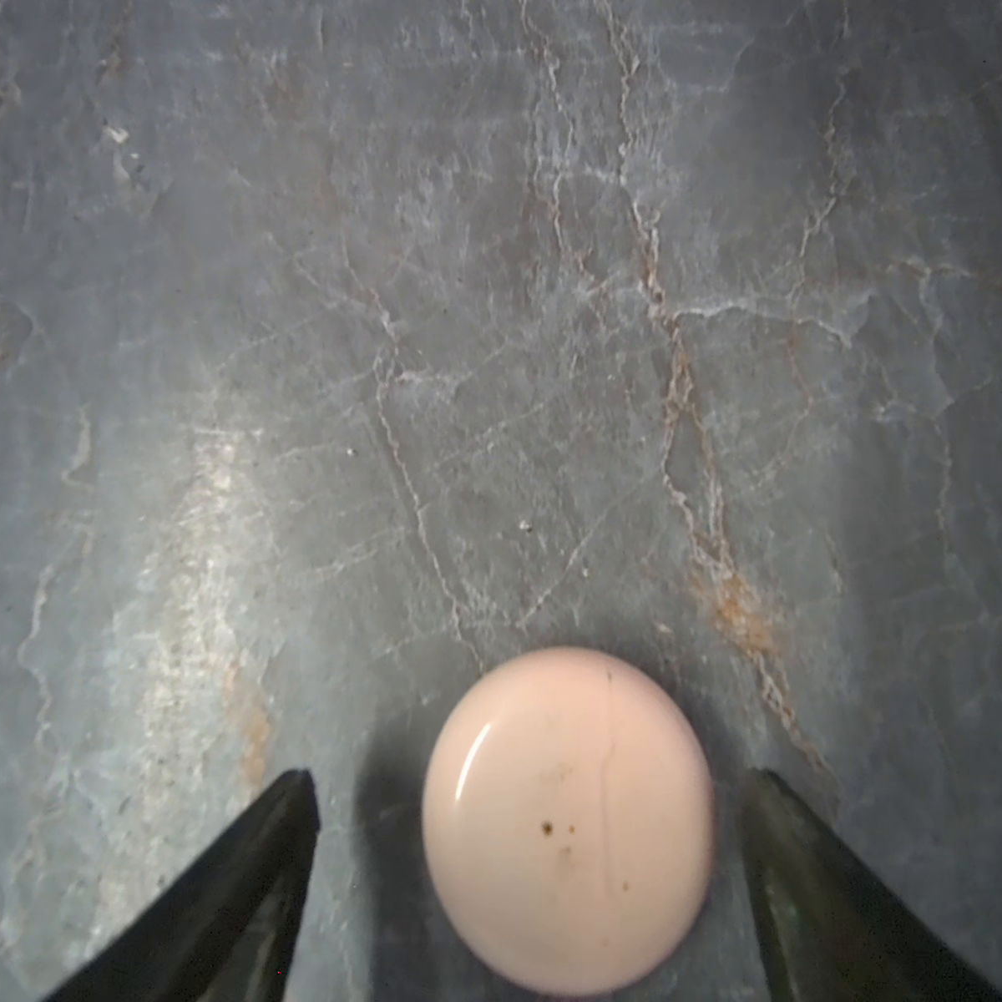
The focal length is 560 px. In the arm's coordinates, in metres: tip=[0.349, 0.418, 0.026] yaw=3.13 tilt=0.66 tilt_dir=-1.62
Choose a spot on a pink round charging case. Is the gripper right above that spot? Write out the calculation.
Pink round charging case: at (567, 832)
Where the gripper would land: (523, 807)
Error right in the image ≈ 0.007 m
Error up in the image ≈ -0.002 m
Image right, in the arm's axes = (cos(yaw), sin(yaw)) = (cos(3.13), sin(3.13)) = (-1.000, 0.012)
Image up, in the arm's axes = (-sin(yaw), cos(yaw)) = (-0.012, -1.000)
Move = error right · image right + error up · image up = 0.007 · (-1.000, 0.012) + (-0.002) · (-0.012, -1.000) = (-0.007, 0.002) m
Target = tip + move = (0.349, 0.418) + (-0.007, 0.002) = (0.342, 0.420) m
Length of the move = √((-0.007)² + 0.002²) = 0.007 m
Lined up (within 0.02 m)? 0.007 < 0.02, so yes
